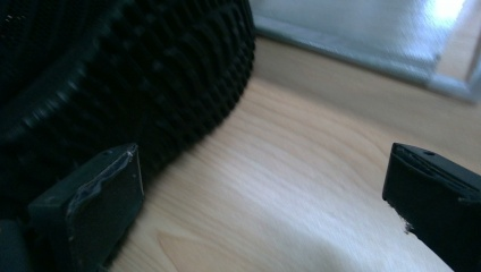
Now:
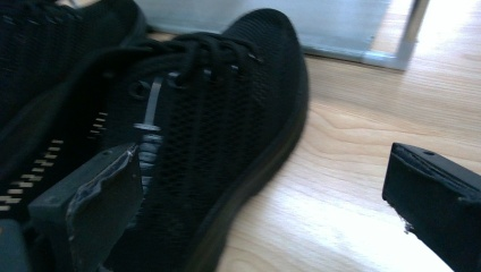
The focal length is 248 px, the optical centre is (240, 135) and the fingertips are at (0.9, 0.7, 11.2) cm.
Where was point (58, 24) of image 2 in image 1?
out of view
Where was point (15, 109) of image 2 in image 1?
[10, 89]
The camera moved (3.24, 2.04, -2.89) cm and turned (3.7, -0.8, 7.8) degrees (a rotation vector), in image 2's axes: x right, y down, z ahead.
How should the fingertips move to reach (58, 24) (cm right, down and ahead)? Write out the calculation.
Match in image 1: out of view, so can't triangulate
Estimated depth: about 24.8 cm
Right of the camera: about -18.4 cm
Down from the camera: about -11.3 cm
From the fingertips = (right, down, depth) - fingertips = (-18.4, -11.3, 24.8) - (0.9, 0.7, 11.2) = (-19.3, -12.0, 13.6) cm
Between the fingers? no
